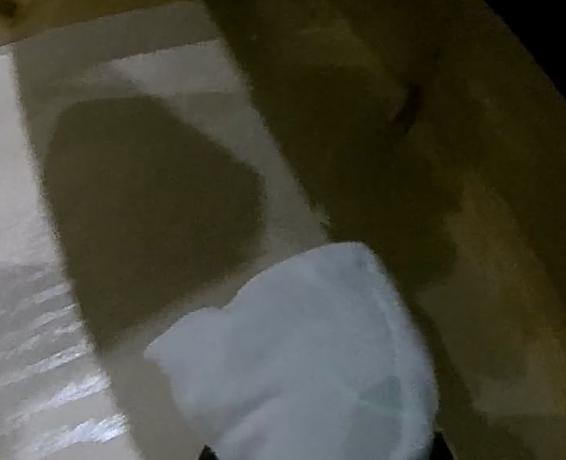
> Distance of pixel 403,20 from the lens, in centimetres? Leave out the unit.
18.3
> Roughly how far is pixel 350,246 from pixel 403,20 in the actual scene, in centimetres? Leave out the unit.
11.7
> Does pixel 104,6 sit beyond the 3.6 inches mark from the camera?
yes
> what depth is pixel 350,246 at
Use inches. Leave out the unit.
4.6
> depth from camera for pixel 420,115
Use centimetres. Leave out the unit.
19.2
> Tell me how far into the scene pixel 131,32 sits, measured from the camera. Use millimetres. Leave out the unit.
177
